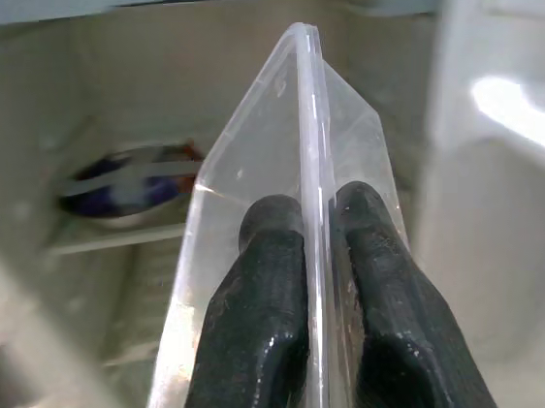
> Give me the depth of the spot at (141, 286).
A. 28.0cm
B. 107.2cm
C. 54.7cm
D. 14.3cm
C
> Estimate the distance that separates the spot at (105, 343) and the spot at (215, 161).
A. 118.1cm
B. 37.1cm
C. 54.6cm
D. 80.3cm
B
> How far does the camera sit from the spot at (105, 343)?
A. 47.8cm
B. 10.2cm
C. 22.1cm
A
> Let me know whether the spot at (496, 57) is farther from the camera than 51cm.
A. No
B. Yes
A
